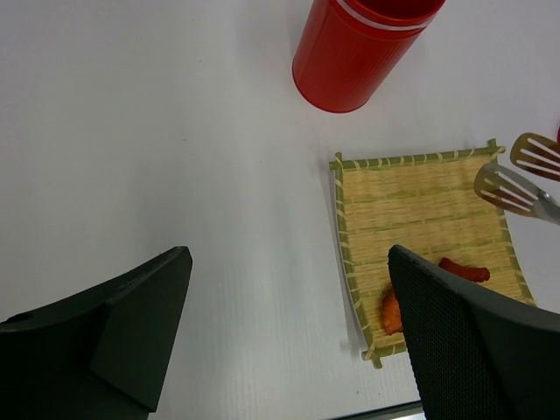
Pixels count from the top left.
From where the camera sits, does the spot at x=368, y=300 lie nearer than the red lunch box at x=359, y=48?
no
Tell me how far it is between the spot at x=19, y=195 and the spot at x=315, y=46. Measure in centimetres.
Taking depth into account, the spot at x=19, y=195 and the spot at x=315, y=46 are 32.4 cm apart.
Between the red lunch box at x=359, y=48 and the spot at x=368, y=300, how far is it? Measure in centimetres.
The Euclidean distance from the spot at x=368, y=300 to the red lunch box at x=359, y=48 measures 24.5 cm.
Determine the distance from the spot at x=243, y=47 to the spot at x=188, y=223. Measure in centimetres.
From the spot at x=243, y=47 to the spot at x=188, y=223 it is 21.9 cm.
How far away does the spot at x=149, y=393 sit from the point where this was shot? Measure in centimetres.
Measured from the camera, the spot at x=149, y=393 is 10.8 cm away.
